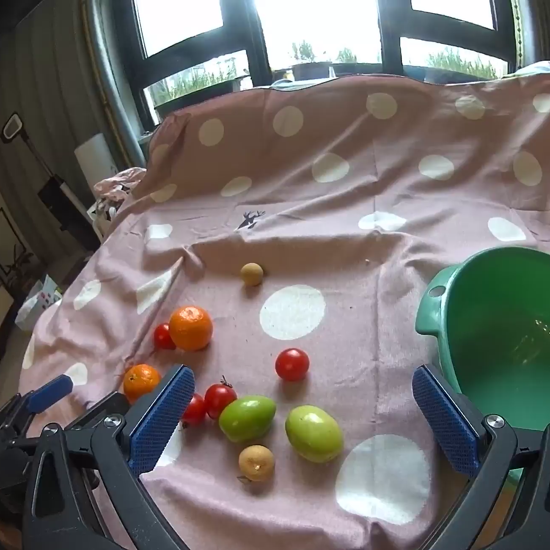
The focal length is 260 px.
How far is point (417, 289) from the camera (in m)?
0.219
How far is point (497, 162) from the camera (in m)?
0.352
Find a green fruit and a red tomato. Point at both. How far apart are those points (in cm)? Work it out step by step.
Green fruit: pixel (314, 434), depth ≈ 15.0 cm
Red tomato: pixel (292, 361), depth ≈ 20.3 cm
Gap in the image plane ≈ 3.9 cm
Depth gap = 20.3 - 15.0 = 5.3 cm
Total distance = √(gap in the image plane² + depth gap²) = √(3.9² + 5.3²) = 6.6 cm
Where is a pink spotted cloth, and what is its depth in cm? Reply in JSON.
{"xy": [353, 186], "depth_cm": 39.1}
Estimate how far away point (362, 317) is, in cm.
23.8
